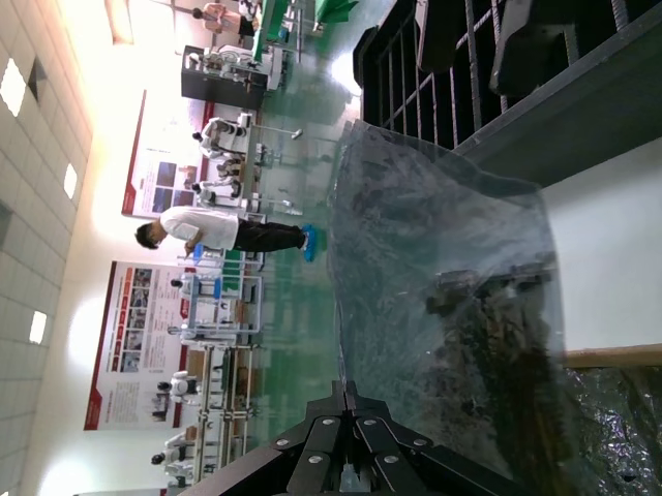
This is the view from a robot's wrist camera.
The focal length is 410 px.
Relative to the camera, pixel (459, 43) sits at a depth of 0.5 m.
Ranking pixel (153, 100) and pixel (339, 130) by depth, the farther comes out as pixel (153, 100).
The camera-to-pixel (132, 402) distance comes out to 5.8 m.
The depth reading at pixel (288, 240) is 3.7 m.
